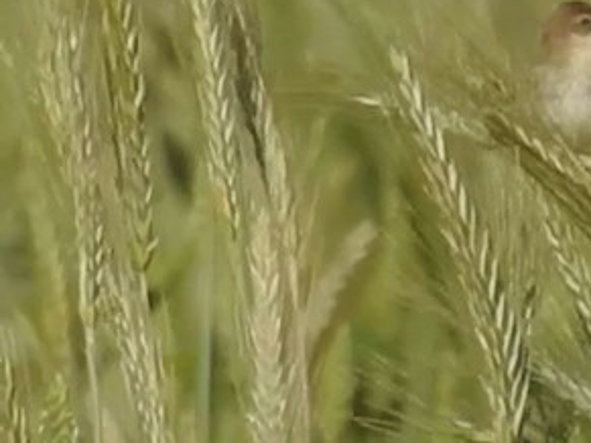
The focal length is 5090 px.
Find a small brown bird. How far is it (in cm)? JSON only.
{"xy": [579, 76], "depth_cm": 207.9}
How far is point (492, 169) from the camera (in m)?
1.575
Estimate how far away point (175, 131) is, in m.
2.345
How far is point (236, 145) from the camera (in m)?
1.567
